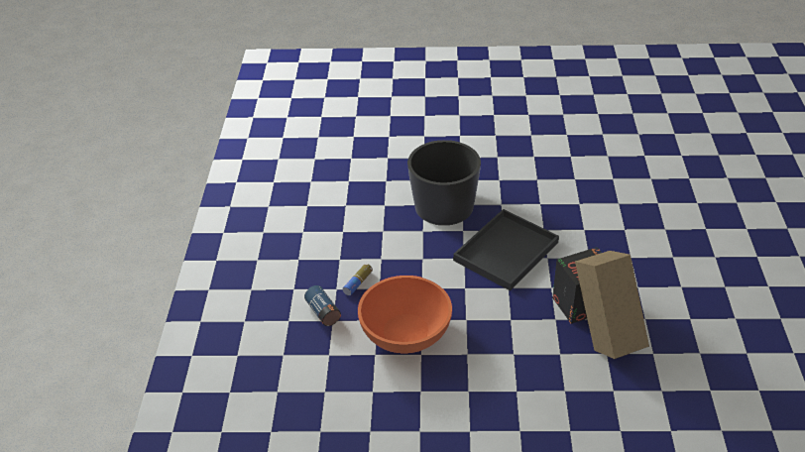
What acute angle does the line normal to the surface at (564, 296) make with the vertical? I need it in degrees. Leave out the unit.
90

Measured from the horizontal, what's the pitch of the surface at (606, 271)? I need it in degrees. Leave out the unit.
55

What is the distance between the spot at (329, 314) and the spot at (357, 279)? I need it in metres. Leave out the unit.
0.074

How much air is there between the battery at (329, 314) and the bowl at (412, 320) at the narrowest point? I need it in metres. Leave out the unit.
0.031

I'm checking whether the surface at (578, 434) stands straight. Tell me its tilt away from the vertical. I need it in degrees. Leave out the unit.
90

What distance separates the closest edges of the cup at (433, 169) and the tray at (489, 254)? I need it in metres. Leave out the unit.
0.034

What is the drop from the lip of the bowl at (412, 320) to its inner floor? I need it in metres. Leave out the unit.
0.039

